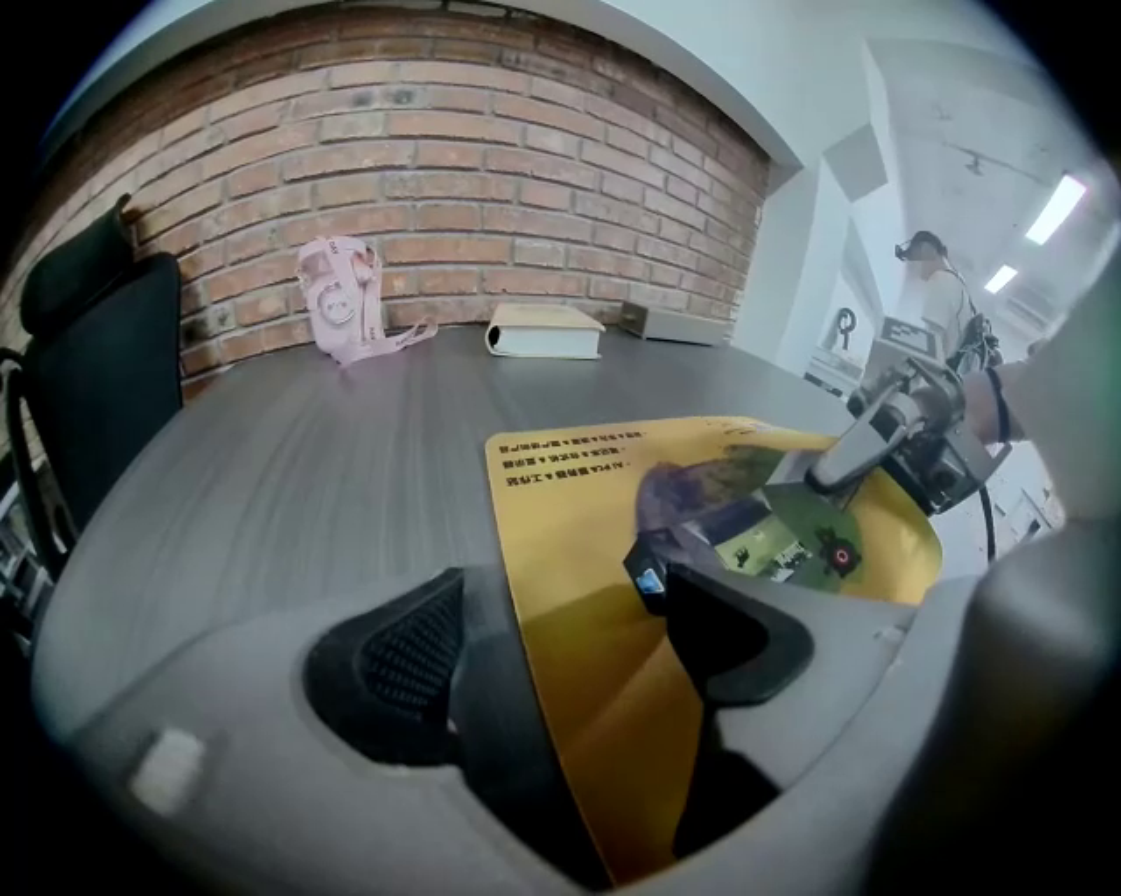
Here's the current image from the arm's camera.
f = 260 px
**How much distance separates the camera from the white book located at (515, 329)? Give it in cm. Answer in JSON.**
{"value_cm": 33}

